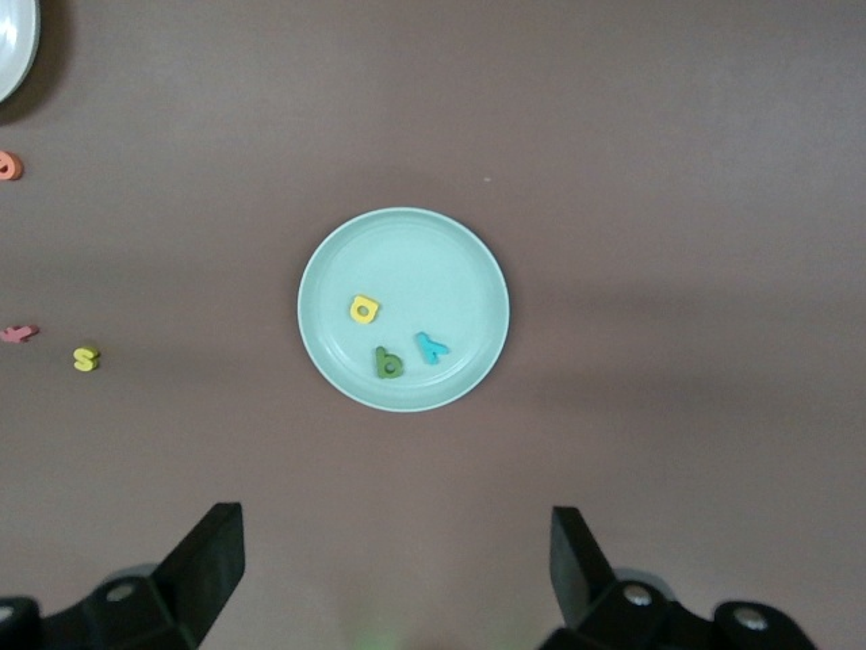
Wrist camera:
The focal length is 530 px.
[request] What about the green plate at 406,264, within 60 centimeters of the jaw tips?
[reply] yes
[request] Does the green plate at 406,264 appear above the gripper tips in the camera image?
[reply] yes
